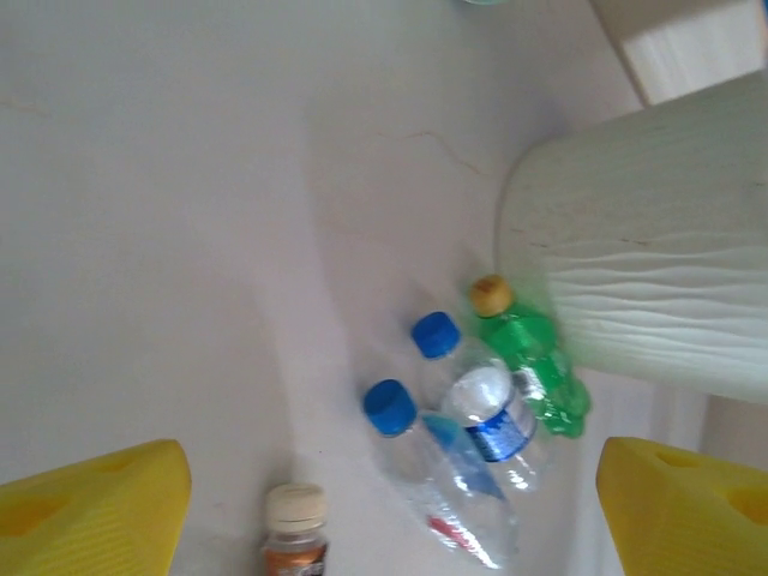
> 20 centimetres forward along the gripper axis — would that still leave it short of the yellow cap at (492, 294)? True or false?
True.
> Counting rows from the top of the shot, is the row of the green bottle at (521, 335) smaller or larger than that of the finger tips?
Smaller.
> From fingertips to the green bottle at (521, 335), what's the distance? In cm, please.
Around 27.7 centimetres.
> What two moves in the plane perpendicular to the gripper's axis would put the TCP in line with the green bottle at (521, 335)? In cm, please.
9.8 centimetres right and 11.2 centimetres down.
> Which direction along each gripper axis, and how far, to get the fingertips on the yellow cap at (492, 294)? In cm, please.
7.4 centimetres right, 8.0 centimetres down and 23.6 centimetres forward.
